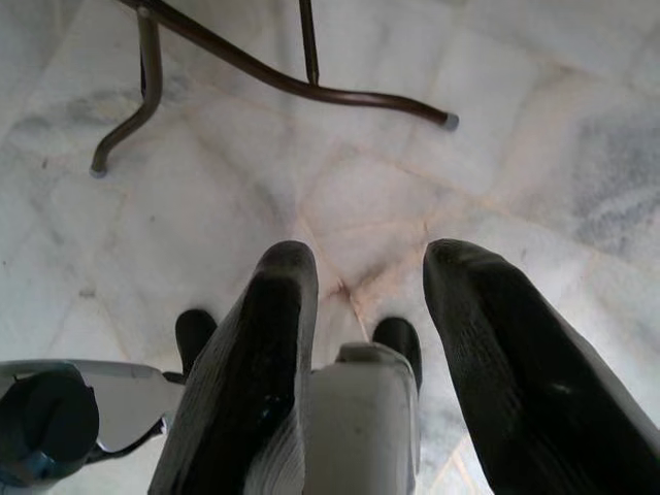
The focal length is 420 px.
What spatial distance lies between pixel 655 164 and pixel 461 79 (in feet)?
1.027

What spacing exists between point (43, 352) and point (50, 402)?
53.2cm

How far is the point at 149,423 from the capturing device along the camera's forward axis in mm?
436

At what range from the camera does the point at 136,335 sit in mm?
722

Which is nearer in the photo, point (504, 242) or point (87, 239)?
point (504, 242)

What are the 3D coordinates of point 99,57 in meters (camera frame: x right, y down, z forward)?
(-0.477, -0.389, 0.850)

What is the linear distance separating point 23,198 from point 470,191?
0.843 meters

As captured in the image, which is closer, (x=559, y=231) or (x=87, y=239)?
(x=559, y=231)

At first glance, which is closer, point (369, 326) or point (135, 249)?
point (369, 326)

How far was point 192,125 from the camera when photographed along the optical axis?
0.765 m

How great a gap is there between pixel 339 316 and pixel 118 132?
18.11 inches

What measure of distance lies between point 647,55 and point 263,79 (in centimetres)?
59.0

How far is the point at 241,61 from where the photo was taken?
0.509 m

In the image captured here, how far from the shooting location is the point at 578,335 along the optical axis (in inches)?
2.55

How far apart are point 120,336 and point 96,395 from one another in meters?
0.382

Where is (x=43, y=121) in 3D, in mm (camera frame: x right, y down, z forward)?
(-589, -256, 847)

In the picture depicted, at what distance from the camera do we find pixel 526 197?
0.635m

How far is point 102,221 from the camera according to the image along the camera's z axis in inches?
30.32

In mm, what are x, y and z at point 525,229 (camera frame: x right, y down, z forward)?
(295, -25, 628)

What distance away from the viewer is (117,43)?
0.846 metres

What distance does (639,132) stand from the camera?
62.3 centimetres
